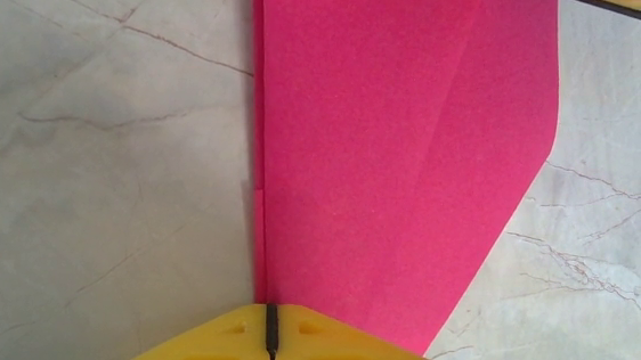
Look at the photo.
how much further does the gripper need to advance to be level with the paper at pixel x=406, y=57
(Unit: cm)
About 3.0 centimeters
Operator check: the paper at pixel x=406, y=57 left or right of TCP?
Right
